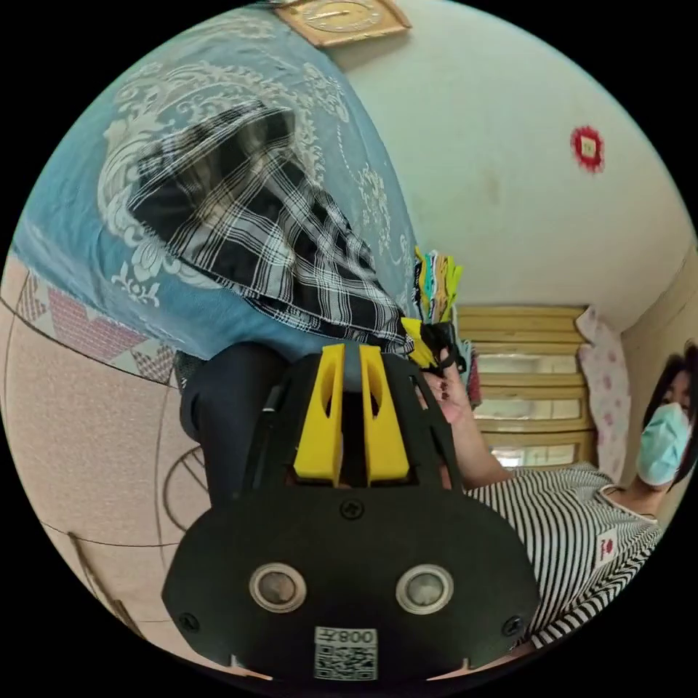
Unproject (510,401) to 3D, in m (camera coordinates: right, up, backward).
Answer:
(1.822, -0.529, -1.892)

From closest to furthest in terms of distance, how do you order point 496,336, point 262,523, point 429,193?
point 262,523, point 429,193, point 496,336

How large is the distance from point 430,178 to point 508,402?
7.657 ft

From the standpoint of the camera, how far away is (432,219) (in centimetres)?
138.3

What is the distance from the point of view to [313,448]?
0.068 metres

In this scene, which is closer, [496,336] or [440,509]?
[440,509]

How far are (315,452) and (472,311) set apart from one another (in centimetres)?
281.5

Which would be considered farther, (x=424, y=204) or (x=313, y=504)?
(x=424, y=204)

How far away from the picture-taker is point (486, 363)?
6.981ft

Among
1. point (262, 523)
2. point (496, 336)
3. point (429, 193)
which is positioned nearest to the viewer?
point (262, 523)

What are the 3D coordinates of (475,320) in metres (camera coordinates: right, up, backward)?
(1.554, 0.443, -2.285)

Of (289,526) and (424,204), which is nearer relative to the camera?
(289,526)

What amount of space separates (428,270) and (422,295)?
25.6 centimetres

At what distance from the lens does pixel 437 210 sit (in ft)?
4.240

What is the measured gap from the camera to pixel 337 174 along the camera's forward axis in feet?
1.666

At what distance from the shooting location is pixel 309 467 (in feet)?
0.205

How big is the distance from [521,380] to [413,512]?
2685 mm

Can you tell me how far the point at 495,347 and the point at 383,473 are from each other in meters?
2.636

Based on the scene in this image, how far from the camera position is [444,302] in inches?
53.65

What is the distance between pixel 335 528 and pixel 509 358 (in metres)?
2.721

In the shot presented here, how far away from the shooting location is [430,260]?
1.518 m

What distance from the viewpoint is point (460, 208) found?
1.203m

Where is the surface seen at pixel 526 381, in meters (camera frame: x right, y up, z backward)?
(2.014, -0.299, -1.844)
